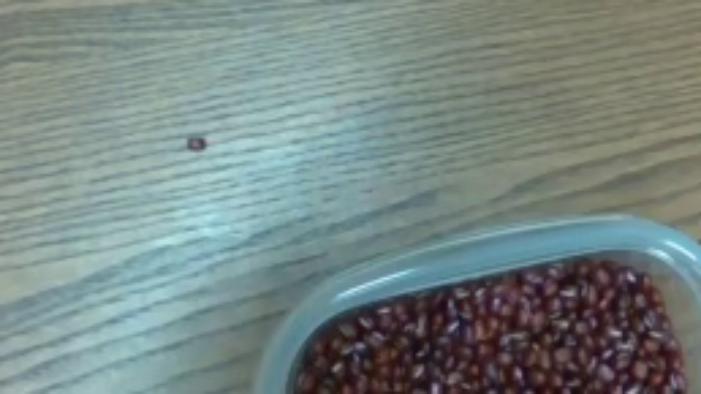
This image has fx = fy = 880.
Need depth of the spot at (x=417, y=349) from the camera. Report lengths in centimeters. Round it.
31 centimeters

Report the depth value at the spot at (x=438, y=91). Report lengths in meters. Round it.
0.35 meters

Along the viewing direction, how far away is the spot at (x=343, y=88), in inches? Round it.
14 inches

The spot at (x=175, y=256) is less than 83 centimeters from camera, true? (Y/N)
Y

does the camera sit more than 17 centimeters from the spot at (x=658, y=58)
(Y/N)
Y

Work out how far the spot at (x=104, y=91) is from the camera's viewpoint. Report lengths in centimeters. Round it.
34 centimeters

